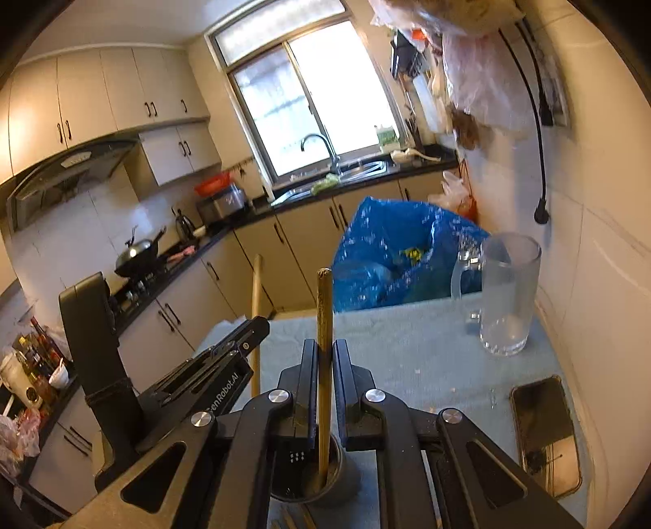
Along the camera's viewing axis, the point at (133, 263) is 1.1 meters out.
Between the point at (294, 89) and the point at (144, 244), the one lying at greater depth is the point at (294, 89).
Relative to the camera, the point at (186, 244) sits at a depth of 1.5 meters.
